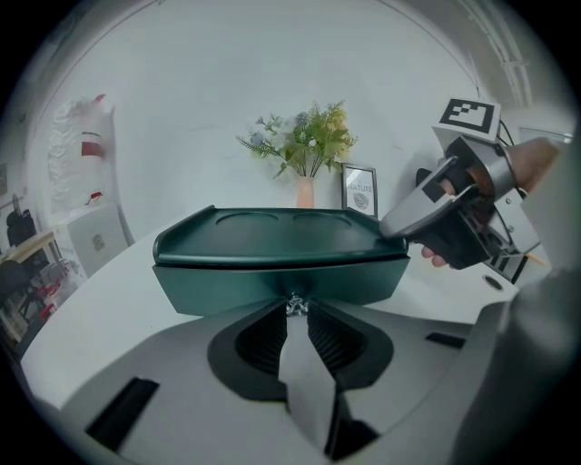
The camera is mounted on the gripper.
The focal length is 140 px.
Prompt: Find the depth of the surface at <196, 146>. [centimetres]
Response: The surface at <196, 146> sits about 37 cm away.

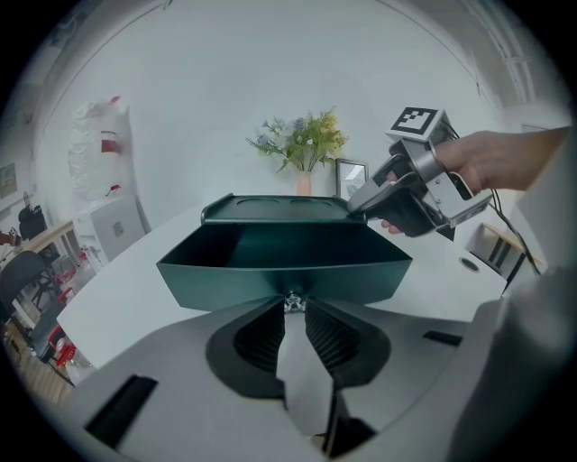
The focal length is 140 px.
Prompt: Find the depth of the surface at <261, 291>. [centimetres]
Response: The surface at <261, 291> sits about 12 cm away.

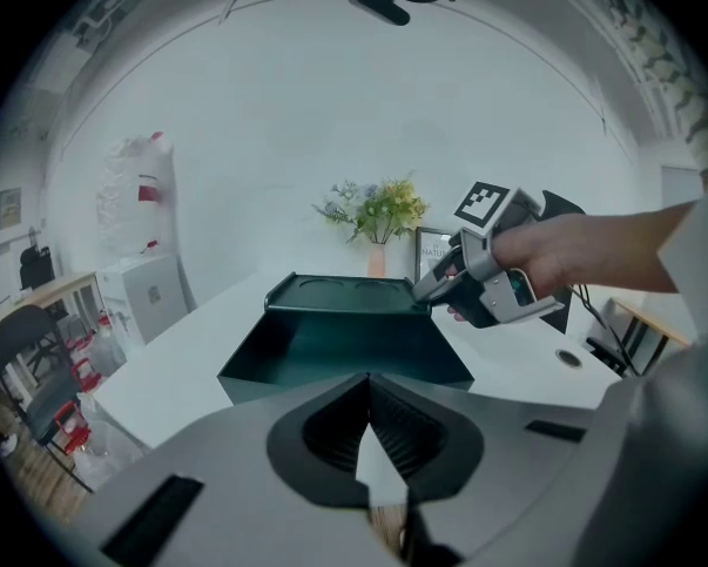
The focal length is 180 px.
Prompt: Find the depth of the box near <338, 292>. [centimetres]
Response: The box near <338, 292> sits about 30 cm away.

